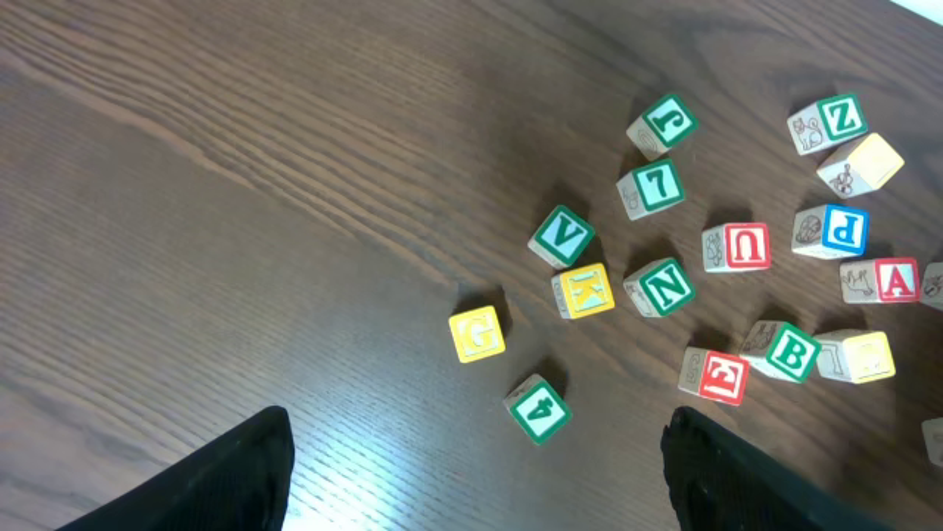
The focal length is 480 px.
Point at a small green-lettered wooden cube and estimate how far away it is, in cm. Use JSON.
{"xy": [535, 404], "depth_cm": 30.1}
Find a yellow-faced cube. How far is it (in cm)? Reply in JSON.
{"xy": [476, 326], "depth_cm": 30.4}
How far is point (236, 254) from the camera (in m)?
0.332
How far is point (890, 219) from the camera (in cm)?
35.3
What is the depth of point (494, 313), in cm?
30.5
